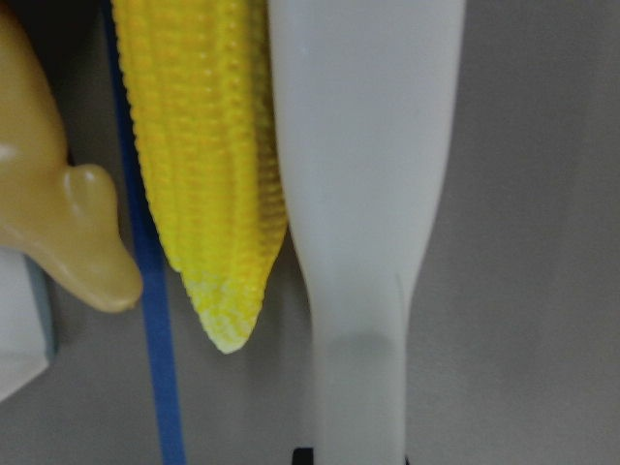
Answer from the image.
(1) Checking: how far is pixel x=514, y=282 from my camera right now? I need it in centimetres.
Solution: About 18cm from the camera.
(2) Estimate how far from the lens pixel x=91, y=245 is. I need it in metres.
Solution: It's 0.14m away.
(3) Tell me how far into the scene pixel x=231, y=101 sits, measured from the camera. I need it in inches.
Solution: Approximately 5in.
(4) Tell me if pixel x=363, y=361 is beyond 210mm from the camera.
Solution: no
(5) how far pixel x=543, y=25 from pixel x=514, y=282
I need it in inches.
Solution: That's roughly 4in.
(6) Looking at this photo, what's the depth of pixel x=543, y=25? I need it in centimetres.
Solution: Approximately 15cm.
